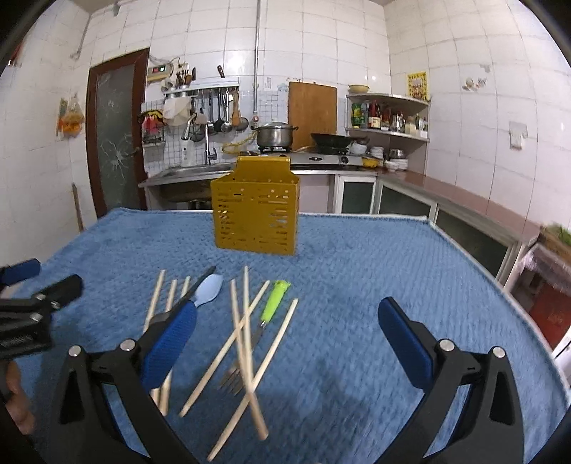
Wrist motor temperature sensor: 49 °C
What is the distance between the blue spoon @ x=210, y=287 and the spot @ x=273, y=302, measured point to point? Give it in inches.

3.7 in

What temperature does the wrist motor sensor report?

49 °C

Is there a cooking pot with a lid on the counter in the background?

yes

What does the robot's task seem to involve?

sorting or picking up utensils

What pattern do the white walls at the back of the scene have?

a grid of tiles

